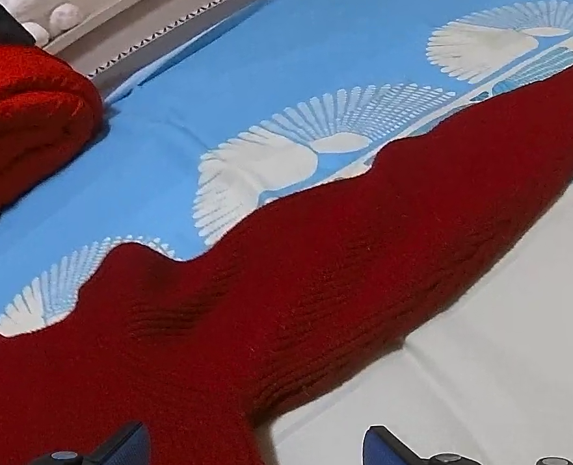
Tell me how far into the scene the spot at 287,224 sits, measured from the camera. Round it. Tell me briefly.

About 0.34 m from the camera.

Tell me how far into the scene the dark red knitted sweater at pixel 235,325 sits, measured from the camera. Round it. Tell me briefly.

0.29 m from the camera.

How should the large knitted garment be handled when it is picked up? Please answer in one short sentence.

Grasp a fold of the fabric gently and lift it slowly so that the knit is not snagged or stretched.

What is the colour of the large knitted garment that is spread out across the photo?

Dark red

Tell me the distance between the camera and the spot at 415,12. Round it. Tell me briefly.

0.64 m or so.

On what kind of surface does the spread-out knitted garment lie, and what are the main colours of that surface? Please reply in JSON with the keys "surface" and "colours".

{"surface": "patterned fabric cover", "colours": ["blue", "white"]}

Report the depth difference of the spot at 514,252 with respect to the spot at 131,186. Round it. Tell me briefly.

Looks like -0.28 m.

